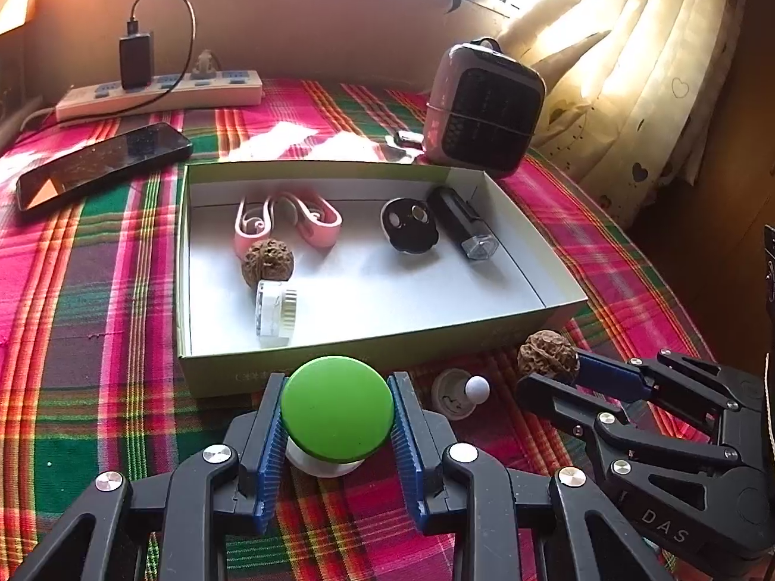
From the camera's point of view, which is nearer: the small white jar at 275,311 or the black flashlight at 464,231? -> small white jar
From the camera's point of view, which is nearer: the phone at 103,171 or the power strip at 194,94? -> phone
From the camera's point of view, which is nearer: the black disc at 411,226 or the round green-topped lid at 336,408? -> round green-topped lid
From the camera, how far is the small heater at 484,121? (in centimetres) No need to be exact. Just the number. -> 31
